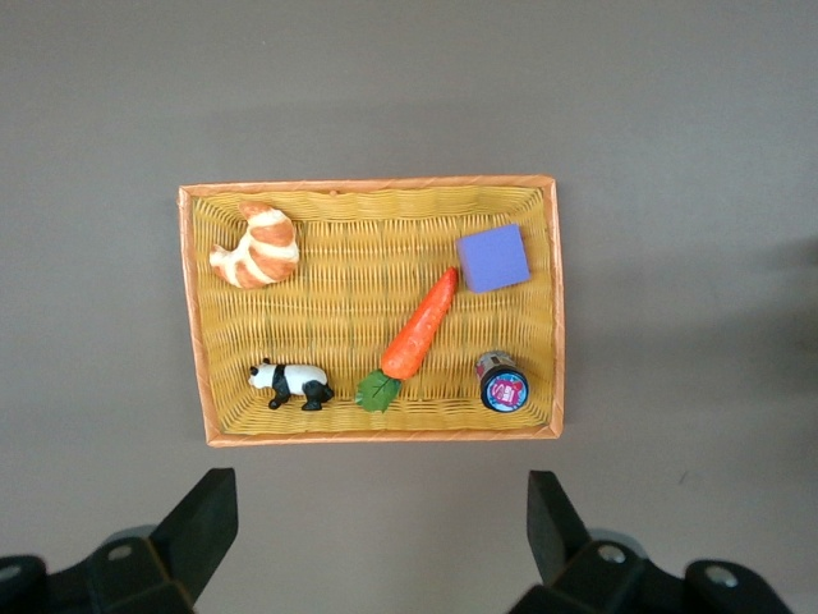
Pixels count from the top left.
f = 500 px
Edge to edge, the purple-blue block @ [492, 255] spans 6.8 centimetres.
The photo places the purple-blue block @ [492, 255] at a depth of 51.6 centimetres.
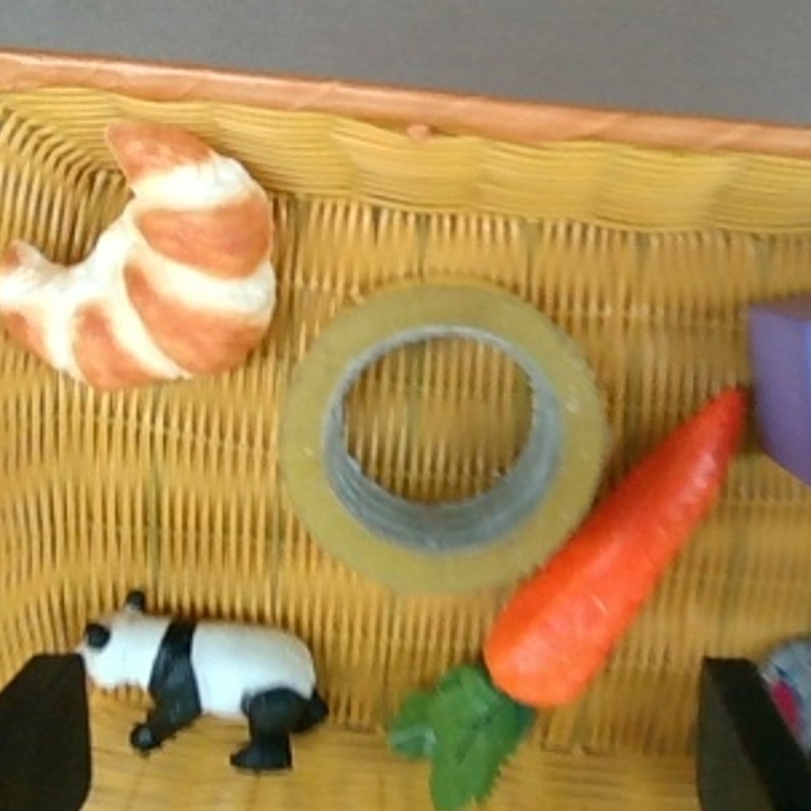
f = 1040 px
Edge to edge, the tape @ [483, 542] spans 11.2 centimetres.
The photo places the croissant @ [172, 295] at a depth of 34.8 centimetres.
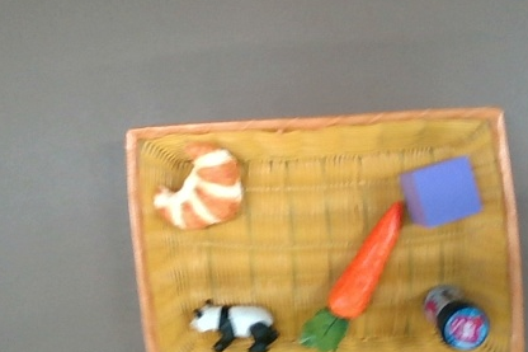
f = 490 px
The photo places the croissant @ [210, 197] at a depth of 52.6 centimetres.
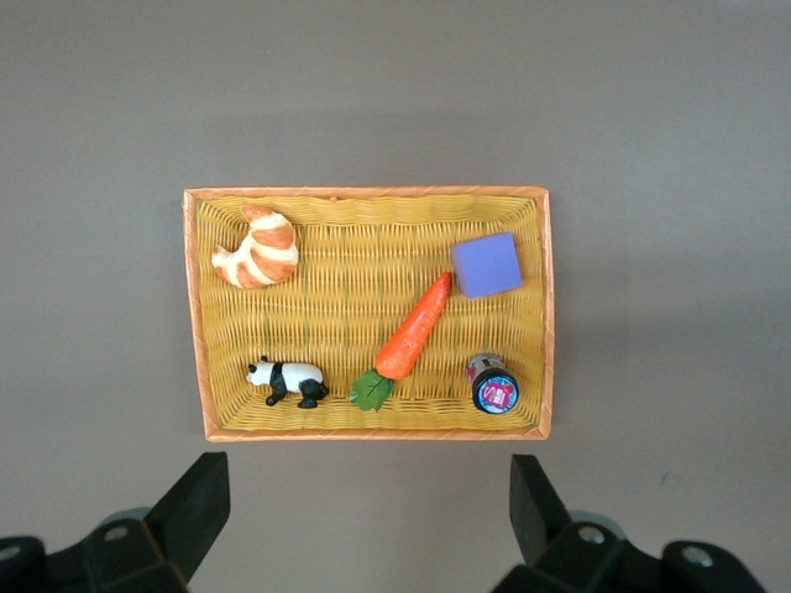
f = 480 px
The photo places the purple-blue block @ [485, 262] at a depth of 51.5 centimetres.
